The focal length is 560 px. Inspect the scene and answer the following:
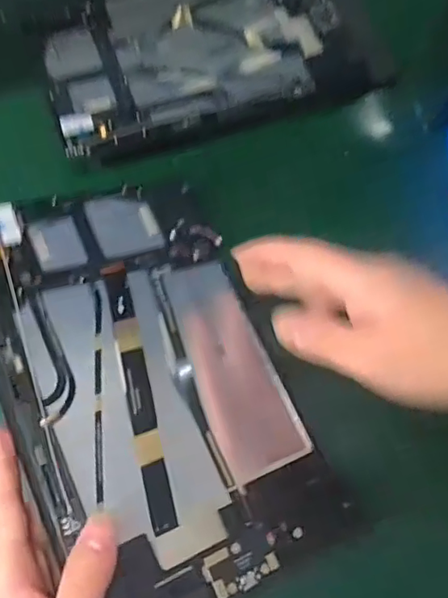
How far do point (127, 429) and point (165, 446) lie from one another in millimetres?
23

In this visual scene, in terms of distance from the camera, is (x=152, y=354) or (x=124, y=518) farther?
(x=152, y=354)

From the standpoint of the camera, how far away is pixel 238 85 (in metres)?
0.44

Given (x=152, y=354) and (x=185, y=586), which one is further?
(x=152, y=354)

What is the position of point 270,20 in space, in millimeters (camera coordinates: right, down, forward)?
(37, -223, 461)

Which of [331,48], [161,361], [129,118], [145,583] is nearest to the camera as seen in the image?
[145,583]

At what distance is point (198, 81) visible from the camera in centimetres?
43.8

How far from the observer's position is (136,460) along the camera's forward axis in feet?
0.93

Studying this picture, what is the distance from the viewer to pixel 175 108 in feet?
1.39

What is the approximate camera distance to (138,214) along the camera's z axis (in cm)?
35.6

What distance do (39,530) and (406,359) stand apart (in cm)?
19.3

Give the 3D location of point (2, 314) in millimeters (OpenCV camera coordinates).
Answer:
(-116, 8, 288)

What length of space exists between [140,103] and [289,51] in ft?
0.42

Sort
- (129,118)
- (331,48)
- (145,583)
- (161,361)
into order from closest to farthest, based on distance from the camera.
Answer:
(145,583), (161,361), (129,118), (331,48)

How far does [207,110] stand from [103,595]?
331 millimetres

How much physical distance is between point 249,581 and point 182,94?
33.9 cm

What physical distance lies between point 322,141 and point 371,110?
0.05 meters

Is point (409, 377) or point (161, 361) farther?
point (161, 361)

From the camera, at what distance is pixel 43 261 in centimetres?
31.3

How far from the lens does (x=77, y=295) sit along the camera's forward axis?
0.31 m

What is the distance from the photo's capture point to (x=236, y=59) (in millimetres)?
446

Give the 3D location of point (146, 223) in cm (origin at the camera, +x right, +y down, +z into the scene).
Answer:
(-4.9, -4.7, 35.5)

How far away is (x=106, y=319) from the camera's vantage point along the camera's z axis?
1.022 feet
